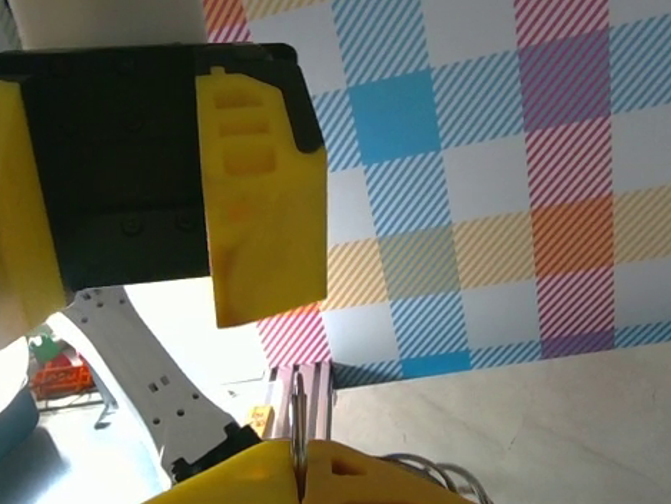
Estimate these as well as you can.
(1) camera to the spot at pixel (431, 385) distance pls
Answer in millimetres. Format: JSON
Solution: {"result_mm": 657}
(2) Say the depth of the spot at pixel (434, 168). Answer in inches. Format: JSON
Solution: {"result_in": 24.7}
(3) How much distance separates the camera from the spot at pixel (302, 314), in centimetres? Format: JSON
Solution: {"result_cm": 71.2}
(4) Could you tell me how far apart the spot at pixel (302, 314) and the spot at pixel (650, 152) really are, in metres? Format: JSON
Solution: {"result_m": 0.427}
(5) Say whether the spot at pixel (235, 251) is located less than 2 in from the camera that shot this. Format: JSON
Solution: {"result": false}
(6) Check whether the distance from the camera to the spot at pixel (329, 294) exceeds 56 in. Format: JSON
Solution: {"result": false}
